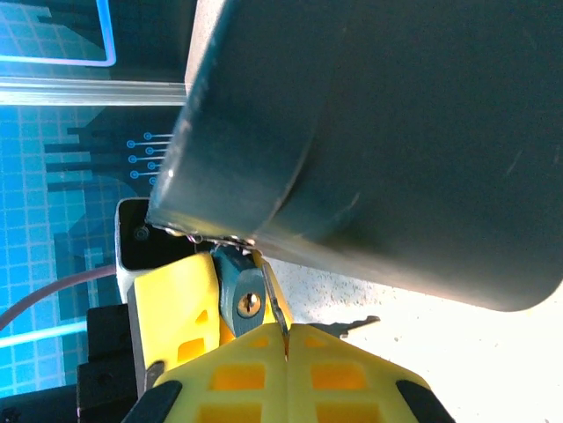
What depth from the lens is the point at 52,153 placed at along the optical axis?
729 millimetres

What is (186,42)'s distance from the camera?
0.70 meters

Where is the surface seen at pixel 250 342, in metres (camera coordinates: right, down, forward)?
(-0.008, 0.030, 0.080)

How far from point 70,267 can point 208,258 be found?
713 mm

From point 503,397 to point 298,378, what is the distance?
4.55 inches

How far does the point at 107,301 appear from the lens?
70.6 centimetres

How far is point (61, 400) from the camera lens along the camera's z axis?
0.20m

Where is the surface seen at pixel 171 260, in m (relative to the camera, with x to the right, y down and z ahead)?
(-0.063, 0.026, 0.196)

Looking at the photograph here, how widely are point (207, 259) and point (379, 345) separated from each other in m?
0.14

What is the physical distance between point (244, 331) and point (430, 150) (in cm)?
8.0

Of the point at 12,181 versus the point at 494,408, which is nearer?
the point at 494,408

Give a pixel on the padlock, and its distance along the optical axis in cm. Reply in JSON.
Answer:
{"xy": [231, 281], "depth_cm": 10.9}

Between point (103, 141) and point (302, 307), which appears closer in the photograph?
point (302, 307)

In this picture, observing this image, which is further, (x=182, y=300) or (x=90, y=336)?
(x=90, y=336)

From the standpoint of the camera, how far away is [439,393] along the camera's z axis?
16.4cm

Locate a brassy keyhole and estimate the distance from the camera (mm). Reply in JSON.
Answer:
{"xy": [250, 304], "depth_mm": 112}

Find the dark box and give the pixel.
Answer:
(396, 132)

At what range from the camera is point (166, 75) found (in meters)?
0.79

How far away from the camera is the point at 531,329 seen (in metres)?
0.12

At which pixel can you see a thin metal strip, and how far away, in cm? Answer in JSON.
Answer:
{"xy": [272, 295], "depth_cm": 12.3}

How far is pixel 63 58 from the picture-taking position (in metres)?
0.68
